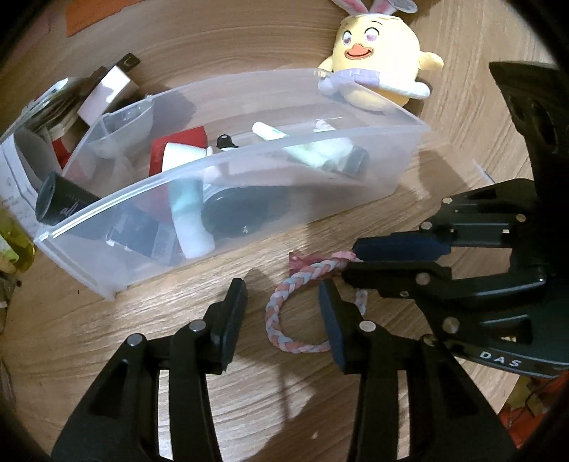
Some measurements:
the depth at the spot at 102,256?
~89 millimetres
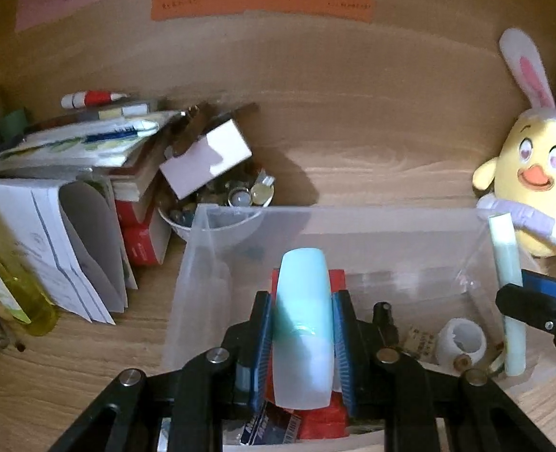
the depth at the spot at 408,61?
~248 millimetres
